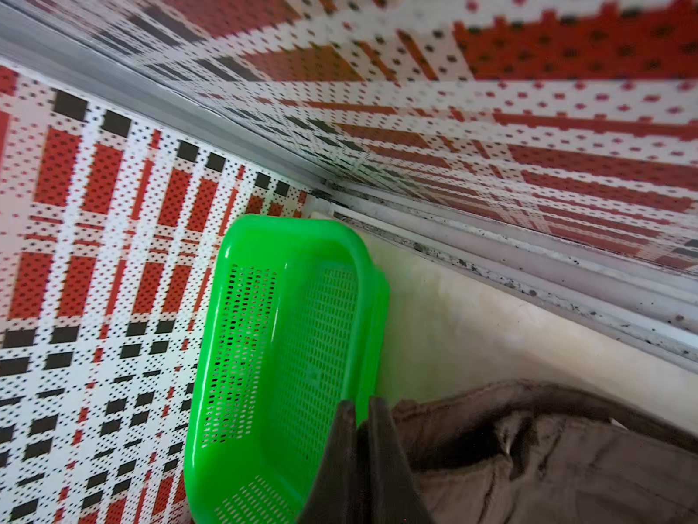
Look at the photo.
[request] Assess if pixel x=80, y=424 is at a larger distance from the camera than pixel x=297, y=18.
Options: No | Yes
[reply] Yes
[request] Assess if pixel x=618, y=263 is at a larger distance from the camera than pixel x=368, y=53.
Options: Yes | No
[reply] Yes
[request] Work out how far pixel x=432, y=317 is from pixel x=80, y=424.
Options: 46 cm | 19 cm | 30 cm
[reply] 46 cm
[request] Estimate the distance between the camera and pixel x=432, y=317.
Options: 32 cm | 16 cm
[reply] 32 cm
[request] distance from camera to pixel x=472, y=259?
Options: 64 cm | 31 cm
[reply] 31 cm
